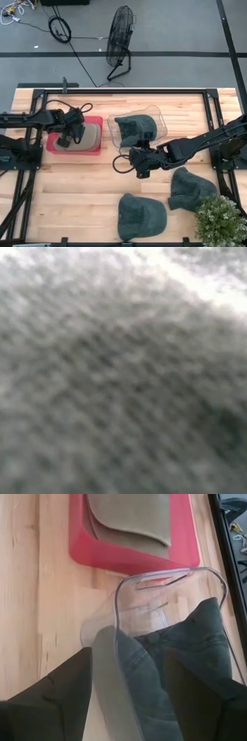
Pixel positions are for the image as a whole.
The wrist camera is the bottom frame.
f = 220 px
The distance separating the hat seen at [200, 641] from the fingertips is 179 mm.
